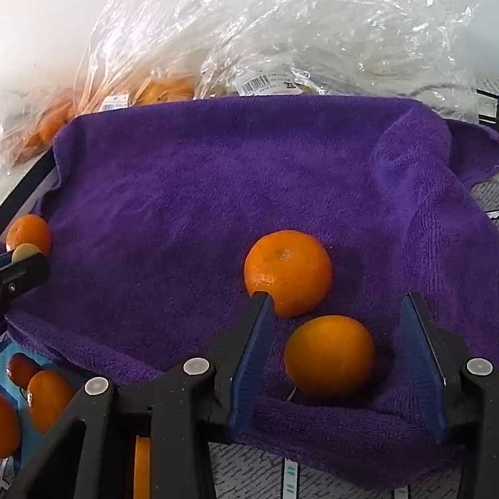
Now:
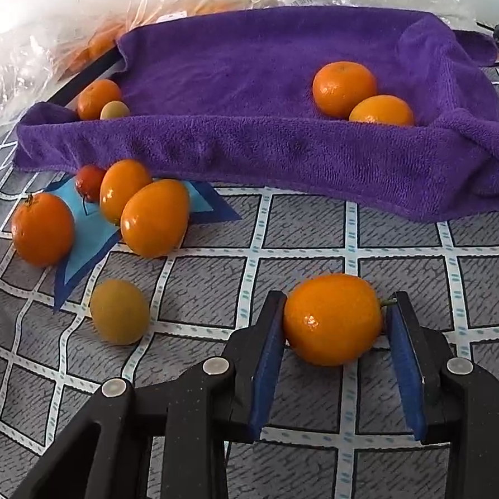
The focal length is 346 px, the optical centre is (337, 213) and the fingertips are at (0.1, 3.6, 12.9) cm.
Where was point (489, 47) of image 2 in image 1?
[493, 145]
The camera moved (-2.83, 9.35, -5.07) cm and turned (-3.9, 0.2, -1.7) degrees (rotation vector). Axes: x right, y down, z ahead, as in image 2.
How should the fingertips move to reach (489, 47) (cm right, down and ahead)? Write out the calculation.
Match in image 1: (493, 145)
Lens distortion: too large to triangulate
Estimated depth ≈ 26.2 cm
Right of the camera ≈ 13.5 cm
Down from the camera ≈ -14.9 cm
From the fingertips = (right, down, depth) − fingertips = (13.5, -14.9, 26.2) − (0.1, 3.6, 12.9) = (13.4, -18.5, 13.3) cm
Would closing now pinch that exact spot? no
